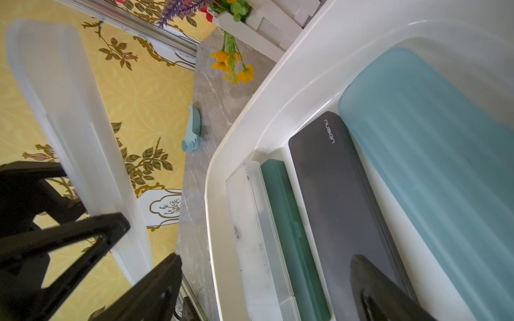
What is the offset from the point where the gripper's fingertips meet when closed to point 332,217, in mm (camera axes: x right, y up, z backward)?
(73, -3, -91)

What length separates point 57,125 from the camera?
101 millimetres

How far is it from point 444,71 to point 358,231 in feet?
0.471

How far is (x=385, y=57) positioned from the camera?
0.548 ft

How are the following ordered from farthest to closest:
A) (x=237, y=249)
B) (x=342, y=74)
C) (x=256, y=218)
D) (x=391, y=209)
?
(x=237, y=249) > (x=256, y=218) > (x=342, y=74) > (x=391, y=209)

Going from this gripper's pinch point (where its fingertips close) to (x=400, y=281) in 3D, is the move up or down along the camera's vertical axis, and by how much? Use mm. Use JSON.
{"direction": "down", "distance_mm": 39}

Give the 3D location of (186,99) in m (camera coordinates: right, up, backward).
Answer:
(-0.295, 0.223, -0.702)

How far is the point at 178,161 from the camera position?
70.1 centimetres

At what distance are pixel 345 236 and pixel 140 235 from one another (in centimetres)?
19.1

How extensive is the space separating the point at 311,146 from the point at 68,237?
0.712 feet

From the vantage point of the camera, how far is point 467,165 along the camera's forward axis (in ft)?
0.402

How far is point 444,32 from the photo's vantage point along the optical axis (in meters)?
0.142

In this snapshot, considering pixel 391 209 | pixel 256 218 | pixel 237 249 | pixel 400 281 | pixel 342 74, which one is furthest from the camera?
pixel 237 249

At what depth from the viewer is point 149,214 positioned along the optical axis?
2.135 ft

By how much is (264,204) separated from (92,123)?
0.637 ft

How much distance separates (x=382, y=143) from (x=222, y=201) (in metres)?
0.246

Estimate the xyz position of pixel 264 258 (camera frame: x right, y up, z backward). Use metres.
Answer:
(0.004, -0.111, -0.221)

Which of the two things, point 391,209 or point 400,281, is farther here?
point 391,209

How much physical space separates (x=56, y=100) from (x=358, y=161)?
8.94 inches

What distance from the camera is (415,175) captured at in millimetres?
143

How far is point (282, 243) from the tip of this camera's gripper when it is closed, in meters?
0.151

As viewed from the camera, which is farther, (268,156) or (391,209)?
(268,156)

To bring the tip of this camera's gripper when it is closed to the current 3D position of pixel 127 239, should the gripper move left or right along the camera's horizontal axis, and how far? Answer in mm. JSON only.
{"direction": "left", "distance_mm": 113}

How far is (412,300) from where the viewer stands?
6.5cm

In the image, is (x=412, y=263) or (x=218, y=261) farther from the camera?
(x=218, y=261)

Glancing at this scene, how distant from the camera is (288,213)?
238mm

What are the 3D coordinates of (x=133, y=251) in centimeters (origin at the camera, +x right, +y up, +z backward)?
(-11.4, -7.5, -16.0)
